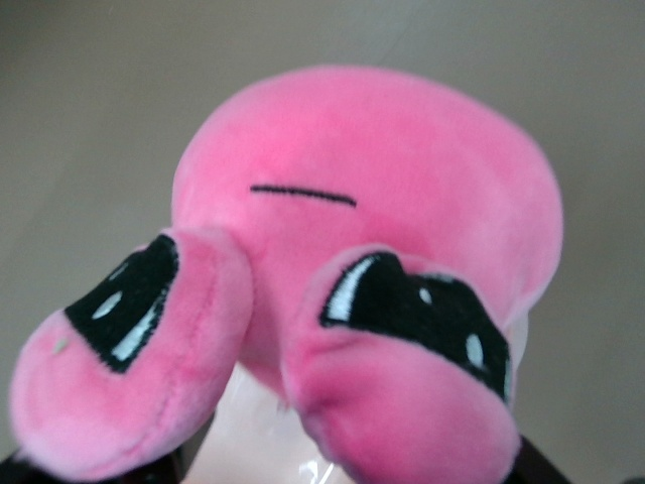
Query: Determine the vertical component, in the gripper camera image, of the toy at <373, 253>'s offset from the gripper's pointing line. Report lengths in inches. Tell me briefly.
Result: Target offset 2.4 inches up.
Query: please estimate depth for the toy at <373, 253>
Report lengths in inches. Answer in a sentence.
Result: The camera is 4.7 inches from the toy at <373, 253>.
